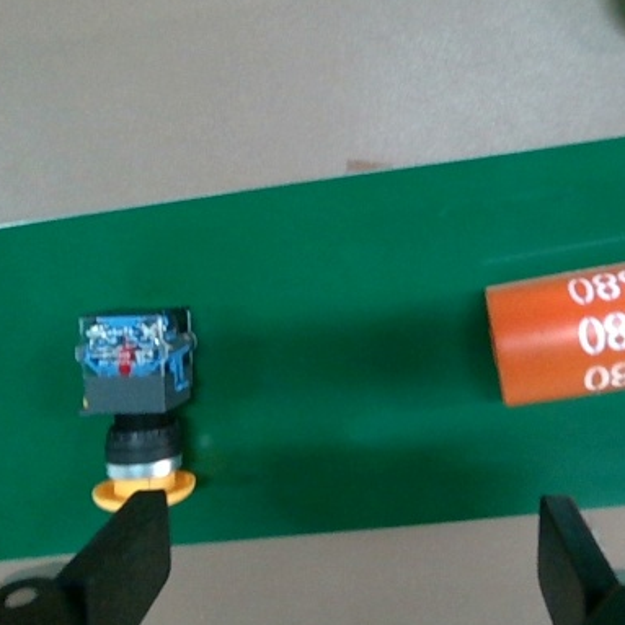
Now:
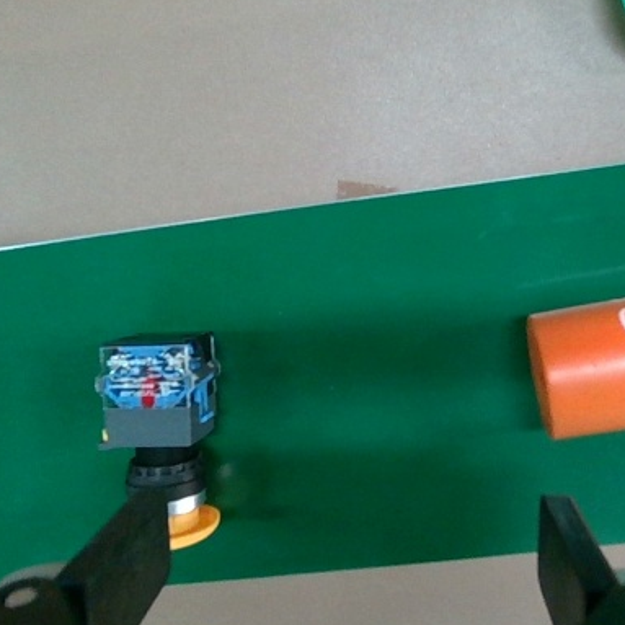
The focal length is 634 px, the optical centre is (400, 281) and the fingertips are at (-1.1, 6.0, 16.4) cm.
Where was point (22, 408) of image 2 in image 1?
[11, 379]
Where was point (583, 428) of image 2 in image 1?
[534, 395]
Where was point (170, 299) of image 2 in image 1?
[155, 274]
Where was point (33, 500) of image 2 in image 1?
[21, 466]
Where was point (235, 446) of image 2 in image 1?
[212, 416]
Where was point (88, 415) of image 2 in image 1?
[72, 385]
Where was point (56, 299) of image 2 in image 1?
[46, 274]
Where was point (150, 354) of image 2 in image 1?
[127, 325]
